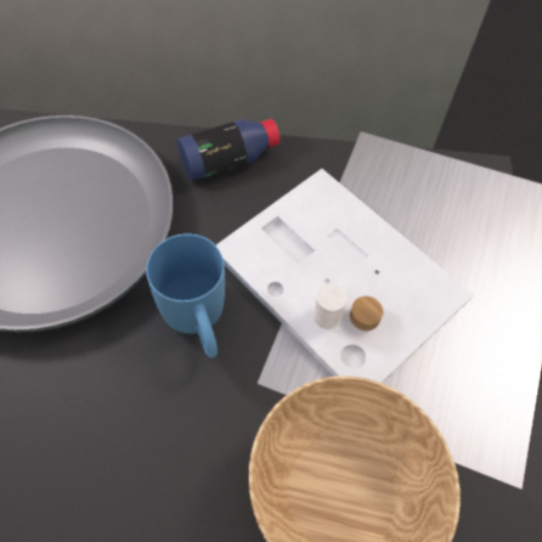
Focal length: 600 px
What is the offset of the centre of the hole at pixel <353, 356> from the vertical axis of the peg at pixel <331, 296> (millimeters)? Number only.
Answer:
47
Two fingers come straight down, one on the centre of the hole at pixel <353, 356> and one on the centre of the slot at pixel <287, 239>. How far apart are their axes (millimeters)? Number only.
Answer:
142
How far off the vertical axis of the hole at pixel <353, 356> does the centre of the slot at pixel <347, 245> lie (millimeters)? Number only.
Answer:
122
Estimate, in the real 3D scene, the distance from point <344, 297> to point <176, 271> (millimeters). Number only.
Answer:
172
